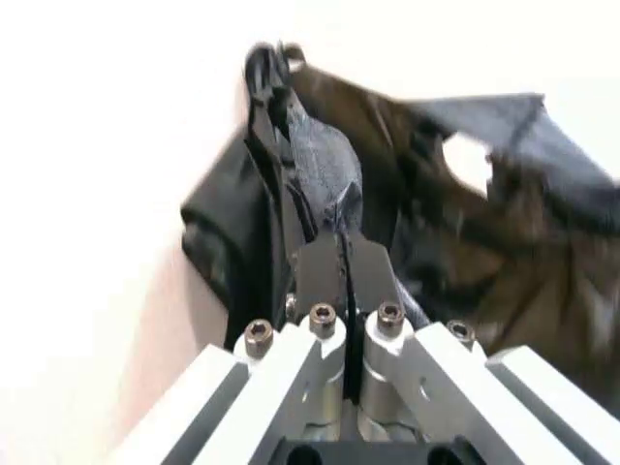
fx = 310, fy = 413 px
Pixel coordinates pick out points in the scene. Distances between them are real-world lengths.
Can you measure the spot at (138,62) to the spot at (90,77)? Approx. 3.7 cm.
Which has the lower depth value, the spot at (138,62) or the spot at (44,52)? The spot at (44,52).
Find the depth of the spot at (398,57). Approx. 46.6 cm.
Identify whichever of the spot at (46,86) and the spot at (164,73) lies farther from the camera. The spot at (164,73).
